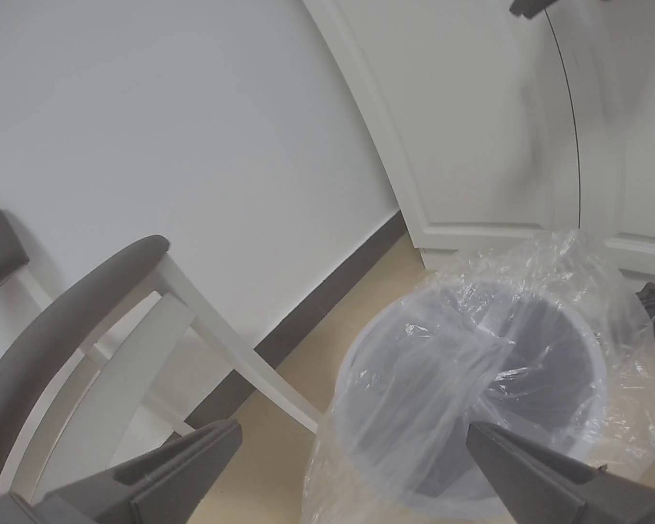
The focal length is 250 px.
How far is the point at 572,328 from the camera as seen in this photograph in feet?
0.463

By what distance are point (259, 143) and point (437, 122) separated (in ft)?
1.362

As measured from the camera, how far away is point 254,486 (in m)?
0.369

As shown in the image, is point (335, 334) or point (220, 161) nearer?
point (220, 161)

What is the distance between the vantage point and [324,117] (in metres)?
0.705

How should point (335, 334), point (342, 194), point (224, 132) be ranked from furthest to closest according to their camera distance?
point (342, 194) > point (335, 334) > point (224, 132)

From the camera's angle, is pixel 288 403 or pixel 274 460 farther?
pixel 274 460

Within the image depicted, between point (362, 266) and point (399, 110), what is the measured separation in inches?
19.28

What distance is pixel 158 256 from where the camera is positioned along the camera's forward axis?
207 mm

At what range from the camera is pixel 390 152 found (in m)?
0.526

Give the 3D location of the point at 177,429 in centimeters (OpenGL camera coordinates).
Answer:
(-36.1, -37.0, -44.9)

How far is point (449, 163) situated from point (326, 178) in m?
0.370

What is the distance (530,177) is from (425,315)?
335 mm

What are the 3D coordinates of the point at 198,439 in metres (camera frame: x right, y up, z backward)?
(-0.045, -0.057, -0.066)

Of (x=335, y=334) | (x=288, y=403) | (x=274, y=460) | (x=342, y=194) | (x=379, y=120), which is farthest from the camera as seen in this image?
(x=342, y=194)

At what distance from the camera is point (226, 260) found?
57.6 centimetres

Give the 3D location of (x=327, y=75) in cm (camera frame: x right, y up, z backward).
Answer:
(-1.0, 58.1, -69.5)

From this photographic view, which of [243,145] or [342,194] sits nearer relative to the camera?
[243,145]

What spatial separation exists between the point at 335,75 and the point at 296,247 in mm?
565

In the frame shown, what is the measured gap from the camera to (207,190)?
540 millimetres

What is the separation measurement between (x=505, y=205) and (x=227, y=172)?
1.963 ft

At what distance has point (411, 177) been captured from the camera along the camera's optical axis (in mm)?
531

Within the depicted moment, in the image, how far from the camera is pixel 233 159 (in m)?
0.569
